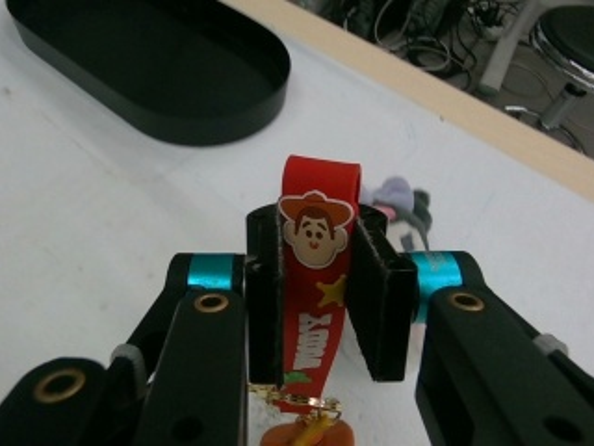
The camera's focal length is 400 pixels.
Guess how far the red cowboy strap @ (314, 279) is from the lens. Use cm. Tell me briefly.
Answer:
About 10.6 cm.
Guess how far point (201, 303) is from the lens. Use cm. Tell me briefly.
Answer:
About 6.8 cm.
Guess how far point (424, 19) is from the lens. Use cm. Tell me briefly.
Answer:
About 156.6 cm.
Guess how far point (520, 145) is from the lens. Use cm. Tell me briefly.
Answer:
About 39.1 cm.
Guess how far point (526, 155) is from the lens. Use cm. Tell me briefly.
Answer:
About 37.4 cm.
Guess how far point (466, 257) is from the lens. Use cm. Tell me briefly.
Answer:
About 8.5 cm.
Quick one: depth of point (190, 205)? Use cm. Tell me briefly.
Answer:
Roughly 28.4 cm.
